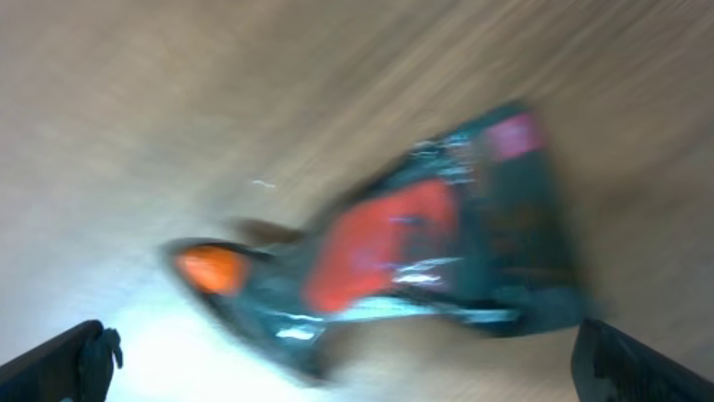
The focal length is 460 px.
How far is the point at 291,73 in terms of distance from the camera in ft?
0.631

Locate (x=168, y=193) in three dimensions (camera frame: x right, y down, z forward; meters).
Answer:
(-0.082, -0.003, 0.197)

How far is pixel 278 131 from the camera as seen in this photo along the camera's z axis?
0.192 meters

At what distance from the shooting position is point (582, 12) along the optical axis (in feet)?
0.582

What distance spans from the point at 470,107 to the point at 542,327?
8.7cm

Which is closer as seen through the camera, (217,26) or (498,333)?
(498,333)

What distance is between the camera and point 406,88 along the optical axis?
185 millimetres

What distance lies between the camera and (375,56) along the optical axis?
0.188 metres

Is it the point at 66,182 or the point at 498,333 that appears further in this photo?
the point at 66,182

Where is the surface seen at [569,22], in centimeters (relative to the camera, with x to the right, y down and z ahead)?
(8.3, -7.0, 17.8)

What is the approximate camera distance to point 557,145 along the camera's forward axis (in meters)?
0.176

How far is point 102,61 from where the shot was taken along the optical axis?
8.10 inches

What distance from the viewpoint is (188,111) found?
198mm

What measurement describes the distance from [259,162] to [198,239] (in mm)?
42

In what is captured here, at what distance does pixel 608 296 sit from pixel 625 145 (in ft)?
0.184

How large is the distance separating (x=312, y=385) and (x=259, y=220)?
69mm

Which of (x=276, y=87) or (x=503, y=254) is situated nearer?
(x=503, y=254)

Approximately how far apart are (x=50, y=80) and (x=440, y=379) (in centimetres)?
21.8

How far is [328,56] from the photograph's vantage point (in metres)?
0.191

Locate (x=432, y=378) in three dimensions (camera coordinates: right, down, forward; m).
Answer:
(0.028, 0.067, 0.178)
